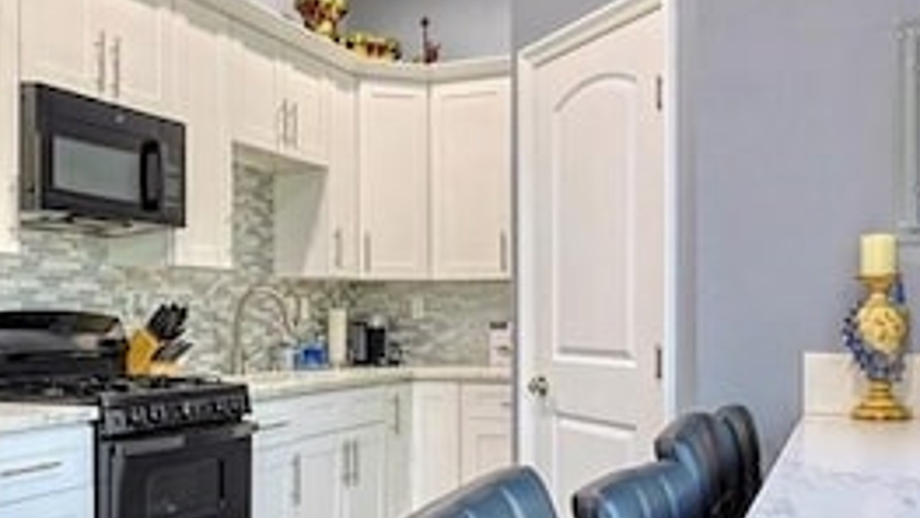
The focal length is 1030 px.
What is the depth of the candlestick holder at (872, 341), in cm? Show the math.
Opposite edges: (877, 278), (875, 422)
True size: about 33.2 cm
Size in the image = sqrt((877 - 875)^2 + (422 - 278)^2) = 144 px
Distance from the camera = focal length * true size / size in the image = 1030 * 33.2 / 144 = 237.5 cm
